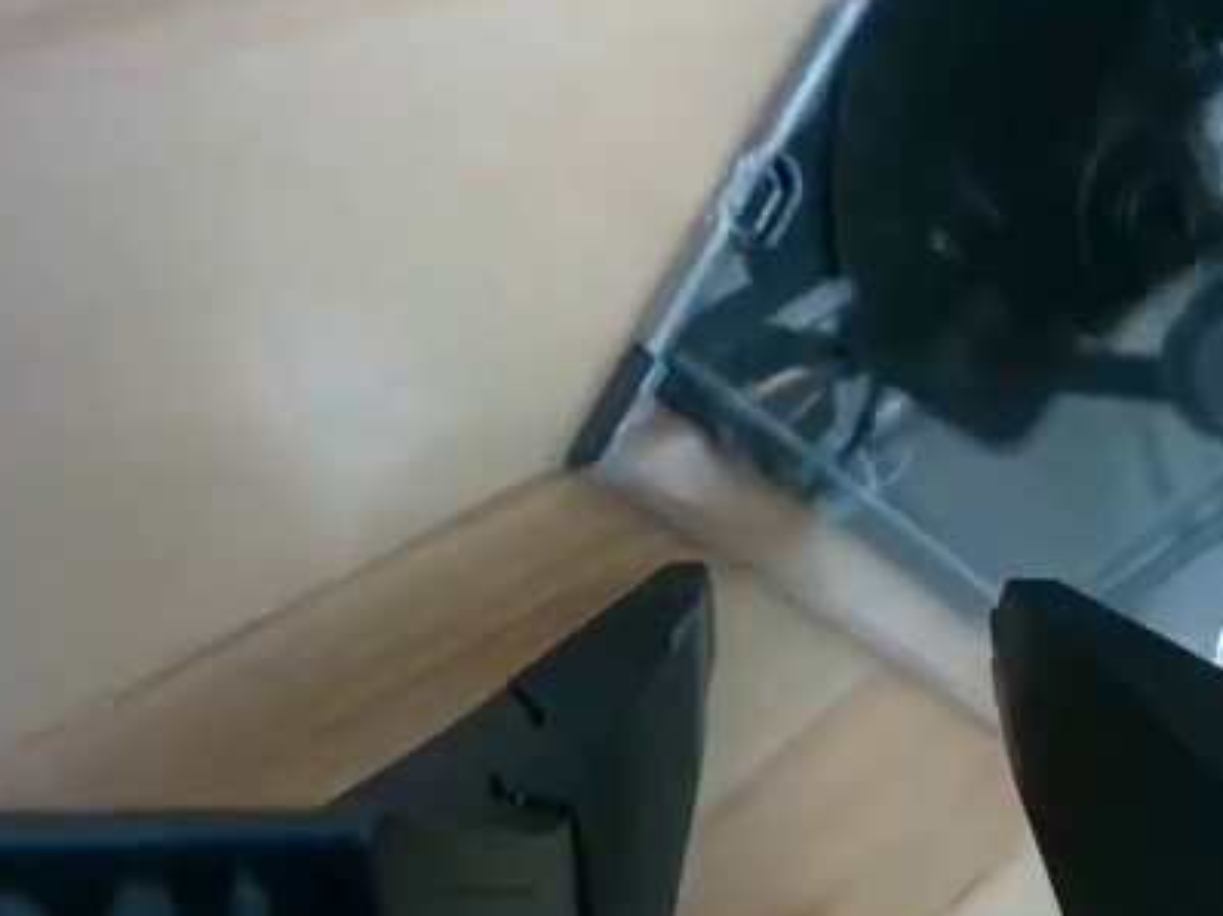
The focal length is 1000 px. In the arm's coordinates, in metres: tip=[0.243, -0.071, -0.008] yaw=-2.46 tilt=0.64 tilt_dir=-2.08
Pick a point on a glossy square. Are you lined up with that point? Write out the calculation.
Glossy square: at (1061, 272)
Where the gripper would land if lowered straight down: (814, 592)
Gap right in the picture ≈ 0.039 m
Gap up in the picture ≈ 0.038 m
Picture right, in the arm's axes = (cos(yaw), sin(yaw)) = (cos(-2.46), sin(-2.46)) = (-0.777, -0.630)
Picture up, in the arm's axes = (-sin(yaw), cos(yaw)) = (0.630, -0.777)
Move = gap right × picture right + gap up × picture up = 0.039 × (-0.777, -0.630) + 0.038 × (0.630, -0.777) = (-0.006, -0.054) m
Target = tip + move = (0.243, -0.071) + (-0.006, -0.054) = (0.237, -0.125) m
Distance to move = √((-0.006)² + (-0.054)²) = 0.054 m
Lined up (within 0.02 m)? 0.054 ≥ 0.02, so no
